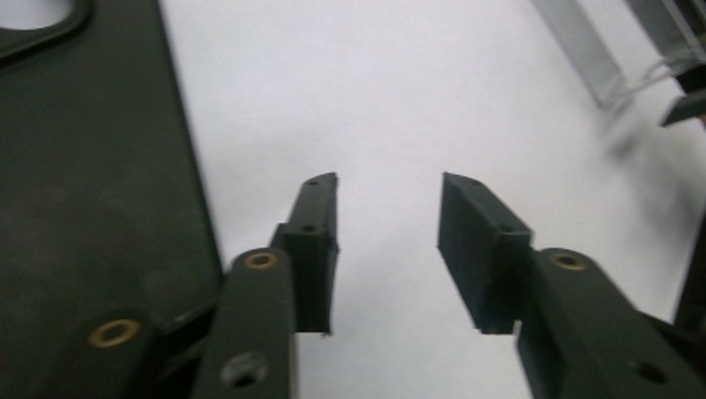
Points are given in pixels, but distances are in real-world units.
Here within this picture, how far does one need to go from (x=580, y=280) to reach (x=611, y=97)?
338 millimetres

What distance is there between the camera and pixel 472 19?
259mm

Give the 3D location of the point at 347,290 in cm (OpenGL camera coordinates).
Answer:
(-0.3, -3.7, -15.0)

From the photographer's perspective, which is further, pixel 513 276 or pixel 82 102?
pixel 82 102

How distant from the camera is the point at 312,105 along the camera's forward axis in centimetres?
16.7

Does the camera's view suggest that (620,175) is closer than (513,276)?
No

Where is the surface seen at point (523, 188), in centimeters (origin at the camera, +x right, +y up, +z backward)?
(10.9, 0.7, -23.0)

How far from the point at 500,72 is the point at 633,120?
0.646 ft

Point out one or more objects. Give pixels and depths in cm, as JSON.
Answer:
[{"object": "black phone case", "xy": [90, 190], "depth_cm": 10.7}]

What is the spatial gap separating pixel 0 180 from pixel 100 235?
28 millimetres

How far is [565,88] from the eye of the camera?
300 mm

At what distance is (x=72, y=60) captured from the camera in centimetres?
11.3

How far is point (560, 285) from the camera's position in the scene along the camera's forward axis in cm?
6.5

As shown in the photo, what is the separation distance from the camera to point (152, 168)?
116 millimetres

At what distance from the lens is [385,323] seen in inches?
6.07

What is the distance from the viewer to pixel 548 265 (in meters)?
0.071

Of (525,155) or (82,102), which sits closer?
(82,102)

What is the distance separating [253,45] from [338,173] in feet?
0.226
